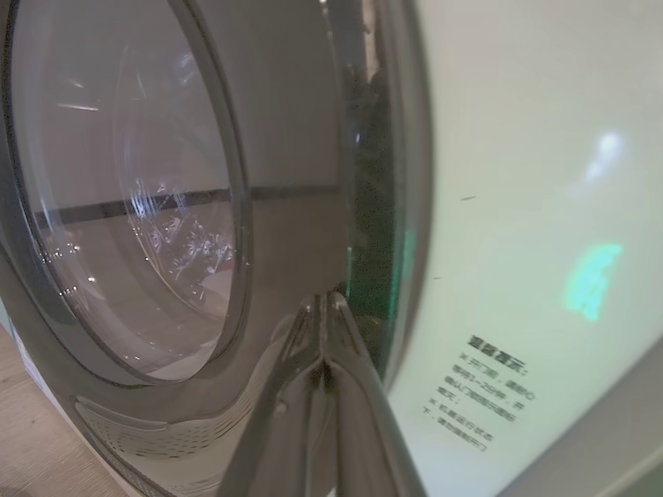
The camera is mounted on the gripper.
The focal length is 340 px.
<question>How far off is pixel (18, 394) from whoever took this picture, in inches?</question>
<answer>21.6</answer>
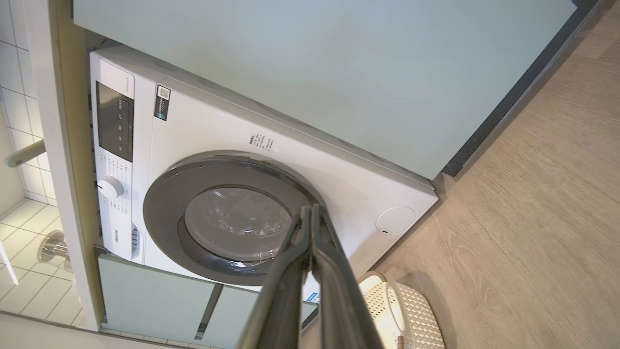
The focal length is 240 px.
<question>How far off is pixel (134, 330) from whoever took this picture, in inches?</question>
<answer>40.2</answer>
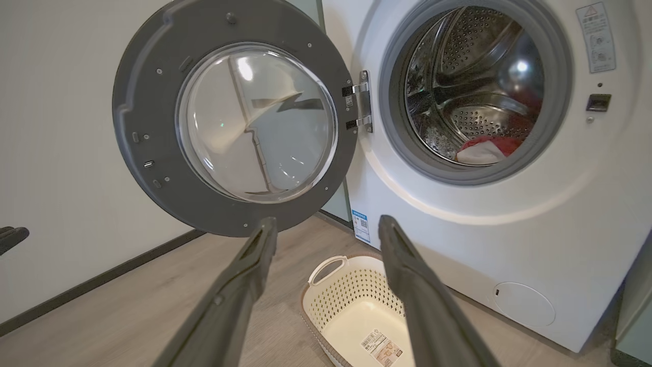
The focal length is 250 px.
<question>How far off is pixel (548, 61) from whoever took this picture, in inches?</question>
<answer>12.6</answer>
